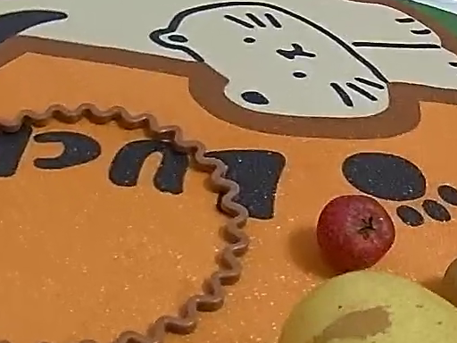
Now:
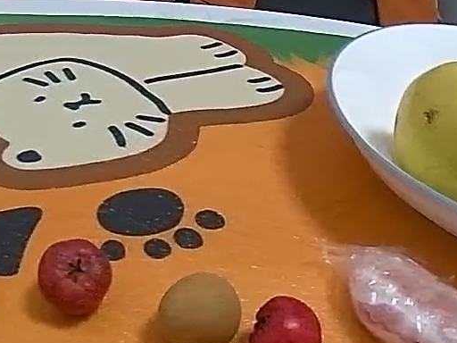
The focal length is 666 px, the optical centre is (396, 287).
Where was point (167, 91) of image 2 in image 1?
[376, 58]
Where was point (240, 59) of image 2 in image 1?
[435, 40]
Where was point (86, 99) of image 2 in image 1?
[298, 50]
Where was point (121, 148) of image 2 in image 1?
[349, 108]
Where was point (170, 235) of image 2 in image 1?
[419, 204]
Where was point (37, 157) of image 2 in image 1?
[263, 100]
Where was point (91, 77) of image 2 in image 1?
[297, 28]
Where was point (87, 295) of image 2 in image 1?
[374, 253]
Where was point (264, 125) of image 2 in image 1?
out of view
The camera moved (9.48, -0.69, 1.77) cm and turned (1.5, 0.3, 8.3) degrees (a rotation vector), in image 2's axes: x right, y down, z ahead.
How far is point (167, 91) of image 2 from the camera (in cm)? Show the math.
Match in image 1: (376, 58)
Lens distortion: too large to triangulate
Depth: about 33.6 cm
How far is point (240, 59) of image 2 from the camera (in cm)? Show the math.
Match in image 1: (435, 40)
Lens distortion: too large to triangulate
Depth: about 37.8 cm
